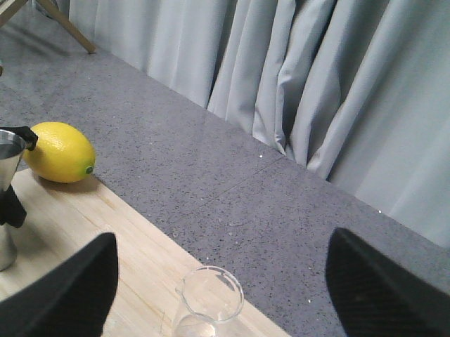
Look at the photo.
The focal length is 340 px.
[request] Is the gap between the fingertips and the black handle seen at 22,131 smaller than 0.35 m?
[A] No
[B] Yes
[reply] B
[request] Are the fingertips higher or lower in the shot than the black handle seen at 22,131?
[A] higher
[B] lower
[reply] B
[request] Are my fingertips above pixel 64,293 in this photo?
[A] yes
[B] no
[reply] A
